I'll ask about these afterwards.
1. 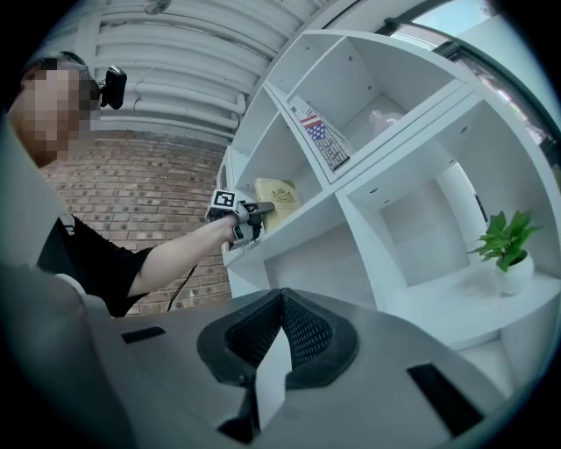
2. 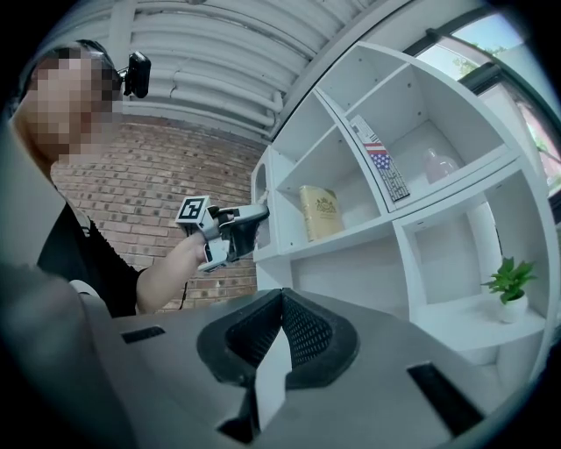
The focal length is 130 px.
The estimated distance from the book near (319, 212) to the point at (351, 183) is 23.4cm.
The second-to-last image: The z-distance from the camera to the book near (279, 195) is 46.7cm.
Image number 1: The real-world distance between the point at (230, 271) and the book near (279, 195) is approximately 50.2cm.
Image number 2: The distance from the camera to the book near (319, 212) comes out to 46.5cm.
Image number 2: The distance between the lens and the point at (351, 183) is 54.0cm.
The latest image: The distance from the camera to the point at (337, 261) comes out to 59.8cm.
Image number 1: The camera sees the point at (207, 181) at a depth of 97.8cm.
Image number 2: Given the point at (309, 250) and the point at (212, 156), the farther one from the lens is the point at (212, 156).
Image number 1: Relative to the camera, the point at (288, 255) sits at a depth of 68.5cm.
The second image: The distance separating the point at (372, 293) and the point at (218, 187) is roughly 110.7cm.
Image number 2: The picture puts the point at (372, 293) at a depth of 43.6cm.
